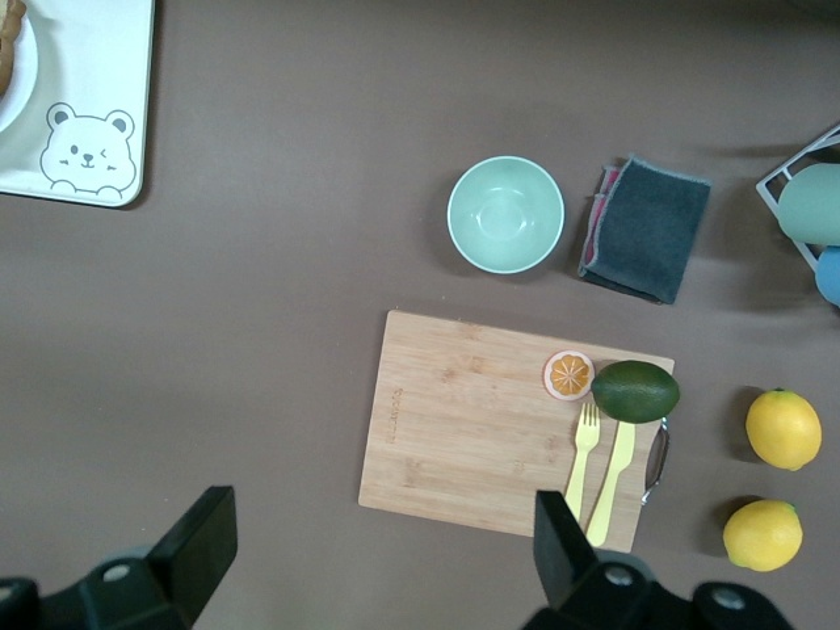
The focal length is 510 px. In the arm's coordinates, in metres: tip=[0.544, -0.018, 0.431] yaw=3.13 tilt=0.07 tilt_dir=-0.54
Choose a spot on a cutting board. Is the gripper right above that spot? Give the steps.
Cutting board: pixel (461, 421)
Where the gripper would land: (433, 340)
Gap right in the image: about 0.031 m
Gap up in the image: about -0.096 m
Image right, in the arm's axes = (cos(yaw), sin(yaw)) = (cos(3.13), sin(3.13)) = (-1.000, 0.012)
Image up, in the arm's axes = (-sin(yaw), cos(yaw)) = (-0.012, -1.000)
Move = gap right * image right + gap up * image up = 0.031 * (-1.000, 0.012) + (-0.096) * (-0.012, -1.000) = (-0.030, 0.096) m
Target = tip + move = (0.544, -0.018) + (-0.030, 0.096) = (0.514, 0.078) m
Length of the move = sqrt((-0.030)^2 + 0.096^2) = 0.101 m
Lined up (within 0.02 m)? 0.101 >= 0.02, so no
